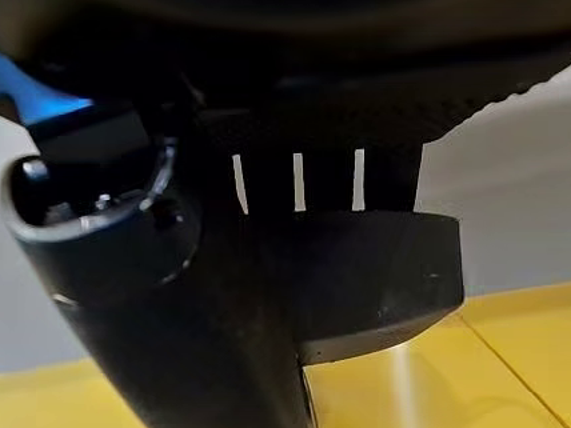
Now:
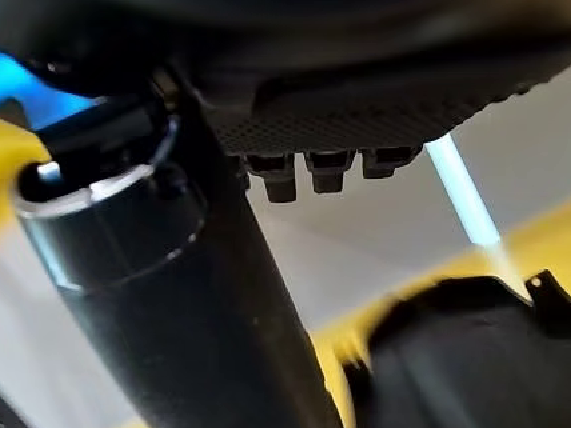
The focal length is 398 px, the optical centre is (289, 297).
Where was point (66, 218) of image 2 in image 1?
on the gripper
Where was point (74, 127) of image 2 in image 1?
on the gripper
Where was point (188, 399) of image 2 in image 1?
on the gripper
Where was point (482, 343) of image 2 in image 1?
out of view
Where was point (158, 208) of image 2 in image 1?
on the gripper
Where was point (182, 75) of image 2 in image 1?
on the gripper
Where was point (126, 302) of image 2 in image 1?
on the gripper
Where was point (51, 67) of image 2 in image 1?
on the gripper
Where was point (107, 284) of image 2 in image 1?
on the gripper
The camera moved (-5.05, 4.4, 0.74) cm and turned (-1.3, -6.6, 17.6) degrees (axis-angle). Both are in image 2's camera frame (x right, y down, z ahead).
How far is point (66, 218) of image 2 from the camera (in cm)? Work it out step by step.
Same point in image 1: it moves with the camera, so can't triangulate
Depth by eye ≈ 5.5 cm
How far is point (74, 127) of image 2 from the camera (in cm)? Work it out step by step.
Same point in image 1: it moves with the camera, so can't triangulate
Depth by eye ≈ 5.5 cm
